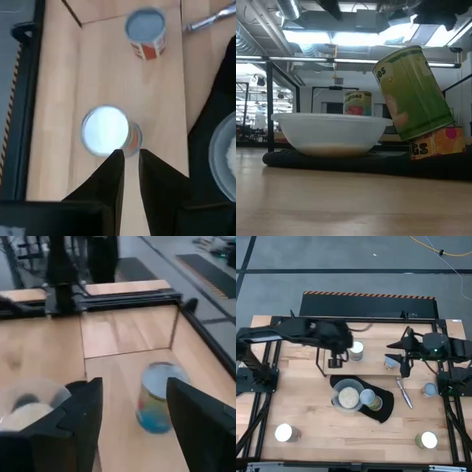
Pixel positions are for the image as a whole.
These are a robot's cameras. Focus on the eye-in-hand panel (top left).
does the gripper's pointing line pass within 30 millimetres of the white-topped can at (x=106, y=130)
No.
how far is the white-topped can at (x=106, y=130) in front of gripper along the direction its pointing
Measure in millimetres. Just the number.
156
